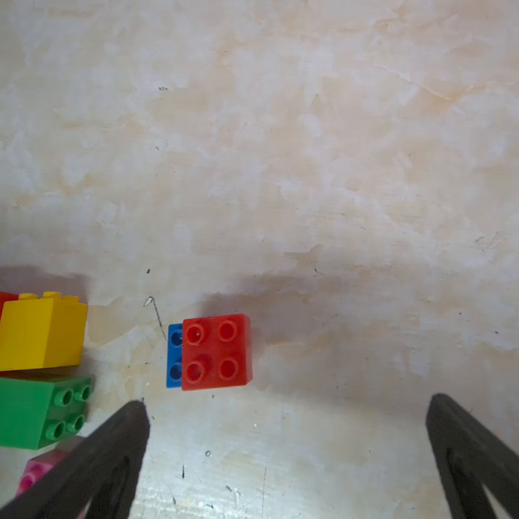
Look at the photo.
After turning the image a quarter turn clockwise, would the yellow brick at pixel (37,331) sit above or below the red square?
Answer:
Above.
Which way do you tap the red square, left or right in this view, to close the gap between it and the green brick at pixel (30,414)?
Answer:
Left.
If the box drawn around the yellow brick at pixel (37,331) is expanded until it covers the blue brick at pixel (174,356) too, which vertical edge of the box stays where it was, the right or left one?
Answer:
Left.
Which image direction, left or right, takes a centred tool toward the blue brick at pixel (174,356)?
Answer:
Left.
